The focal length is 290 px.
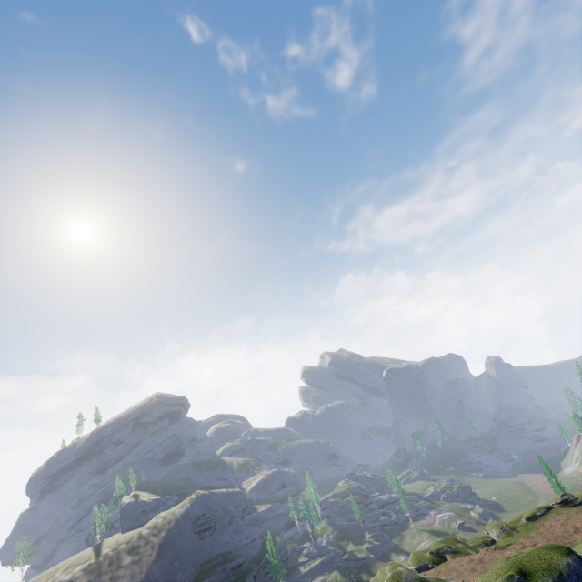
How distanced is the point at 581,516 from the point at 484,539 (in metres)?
16.2

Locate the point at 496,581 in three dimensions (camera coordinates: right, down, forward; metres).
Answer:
(18.20, 25.68, 25.72)

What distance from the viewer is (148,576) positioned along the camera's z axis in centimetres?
7375

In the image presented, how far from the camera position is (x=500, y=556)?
43438 millimetres

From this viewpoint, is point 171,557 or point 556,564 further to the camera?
point 171,557

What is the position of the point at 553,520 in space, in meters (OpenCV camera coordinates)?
(45.05, 39.43, 49.97)

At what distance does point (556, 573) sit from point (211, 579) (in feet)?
281

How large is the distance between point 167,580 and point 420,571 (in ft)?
220

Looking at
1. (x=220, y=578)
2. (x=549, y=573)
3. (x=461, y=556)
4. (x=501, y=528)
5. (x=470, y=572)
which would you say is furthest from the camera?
(x=220, y=578)

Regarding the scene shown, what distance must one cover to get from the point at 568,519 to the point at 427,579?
1489 inches

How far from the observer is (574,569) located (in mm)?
24469

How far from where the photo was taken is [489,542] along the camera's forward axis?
4916 centimetres

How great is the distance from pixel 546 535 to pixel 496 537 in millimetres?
7351

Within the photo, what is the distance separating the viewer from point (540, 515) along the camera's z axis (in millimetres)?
52250

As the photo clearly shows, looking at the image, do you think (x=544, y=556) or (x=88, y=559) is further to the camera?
(x=88, y=559)

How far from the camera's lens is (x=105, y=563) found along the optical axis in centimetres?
7581

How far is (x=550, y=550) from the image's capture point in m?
26.2

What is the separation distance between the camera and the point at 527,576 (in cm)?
2544

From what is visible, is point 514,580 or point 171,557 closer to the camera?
point 514,580

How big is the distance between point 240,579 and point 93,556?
39.9 metres

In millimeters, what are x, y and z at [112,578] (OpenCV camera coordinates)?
(-44481, 71645, 72438)

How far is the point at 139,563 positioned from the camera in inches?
2995

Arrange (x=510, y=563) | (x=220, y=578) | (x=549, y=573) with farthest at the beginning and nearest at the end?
1. (x=220, y=578)
2. (x=510, y=563)
3. (x=549, y=573)
